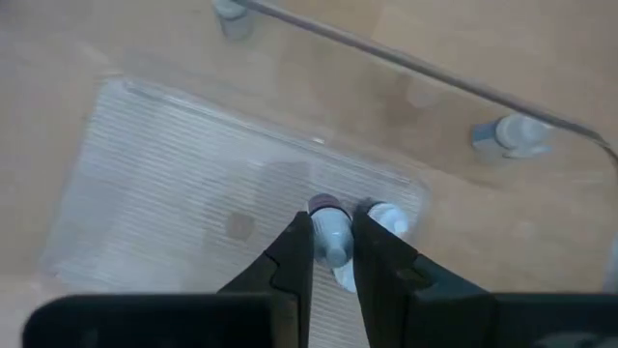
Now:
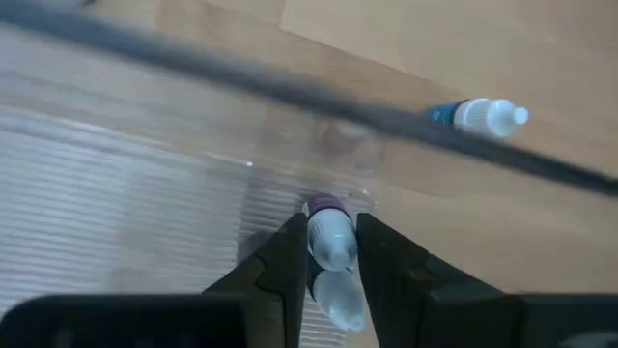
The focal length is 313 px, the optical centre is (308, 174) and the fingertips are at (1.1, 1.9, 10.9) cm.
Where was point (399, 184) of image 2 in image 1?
[452, 176]
